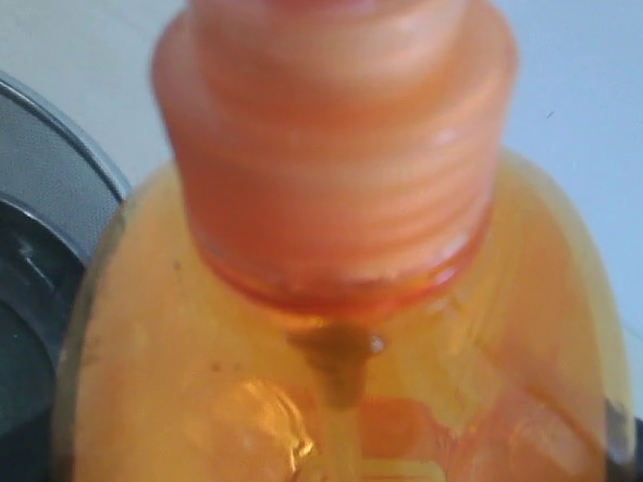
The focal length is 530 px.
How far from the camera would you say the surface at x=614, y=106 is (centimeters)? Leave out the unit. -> 31.4
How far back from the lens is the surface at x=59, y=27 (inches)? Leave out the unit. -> 11.6
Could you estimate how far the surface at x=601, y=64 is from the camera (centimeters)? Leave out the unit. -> 31.1
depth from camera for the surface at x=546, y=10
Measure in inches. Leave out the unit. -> 12.5
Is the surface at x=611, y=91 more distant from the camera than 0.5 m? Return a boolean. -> False
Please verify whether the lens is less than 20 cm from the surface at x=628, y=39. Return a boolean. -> False
